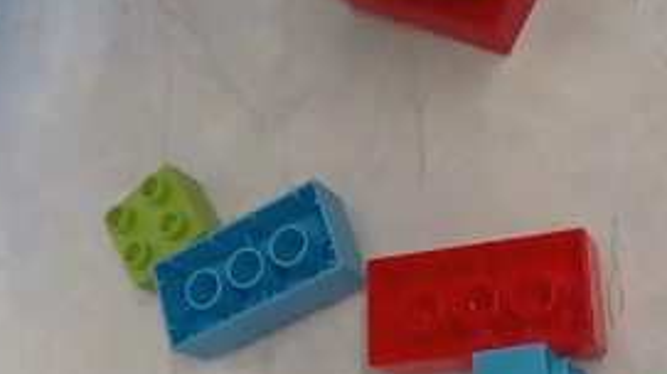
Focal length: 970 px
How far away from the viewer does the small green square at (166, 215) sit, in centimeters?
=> Approx. 32.0 cm.
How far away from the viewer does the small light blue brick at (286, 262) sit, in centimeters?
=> Approx. 29.9 cm.
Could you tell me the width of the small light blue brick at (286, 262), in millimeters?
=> Approx. 36 mm.
